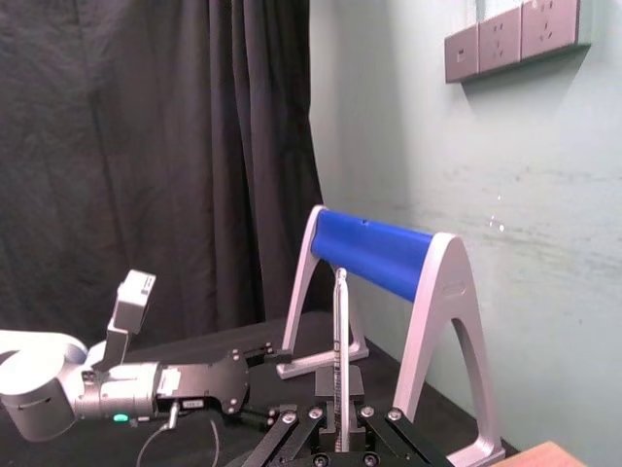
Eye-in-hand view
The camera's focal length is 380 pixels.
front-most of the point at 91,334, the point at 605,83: The point at 605,83.
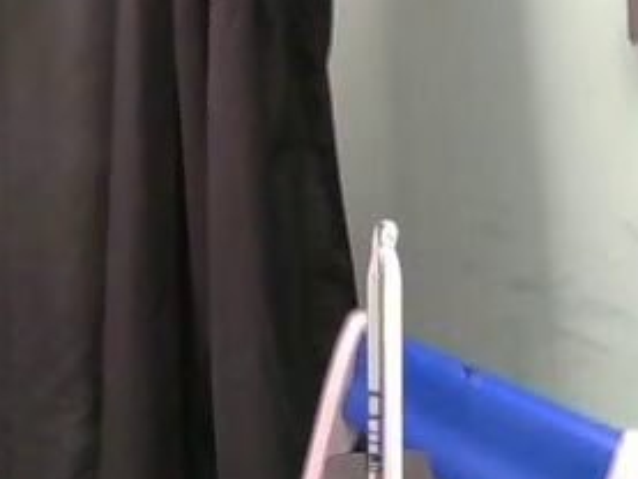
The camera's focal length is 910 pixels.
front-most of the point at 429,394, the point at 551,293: The point at 429,394.
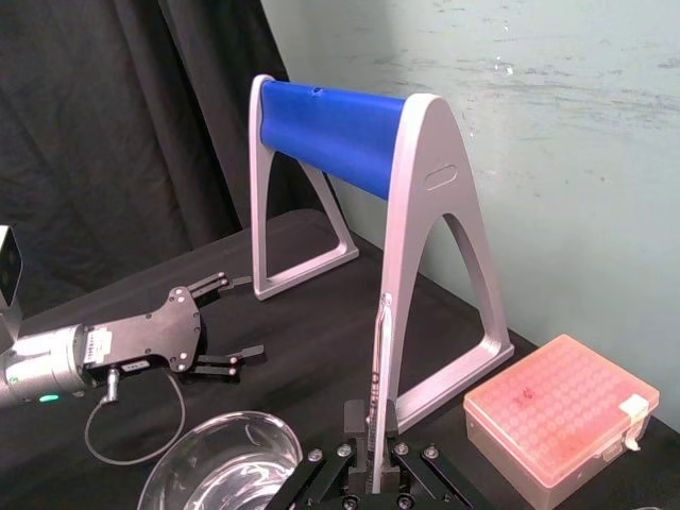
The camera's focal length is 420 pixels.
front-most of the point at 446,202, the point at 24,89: The point at 446,202.
